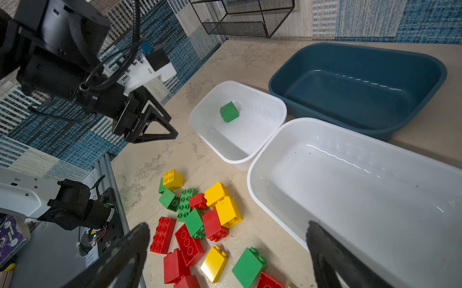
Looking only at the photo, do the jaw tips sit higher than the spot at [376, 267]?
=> yes
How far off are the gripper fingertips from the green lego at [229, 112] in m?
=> 0.36
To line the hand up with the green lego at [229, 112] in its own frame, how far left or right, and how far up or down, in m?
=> 0.01 right; 0.04 down
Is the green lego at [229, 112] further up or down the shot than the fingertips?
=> up
